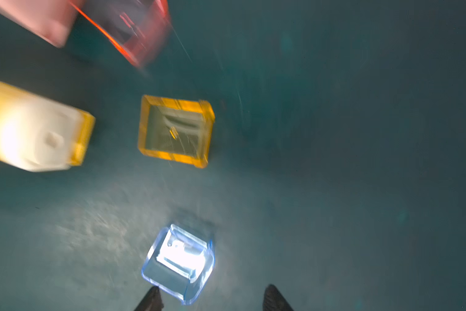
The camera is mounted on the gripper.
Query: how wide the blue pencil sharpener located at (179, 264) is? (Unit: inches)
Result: 2.7 in
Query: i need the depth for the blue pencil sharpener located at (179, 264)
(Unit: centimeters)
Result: 22.3 cm
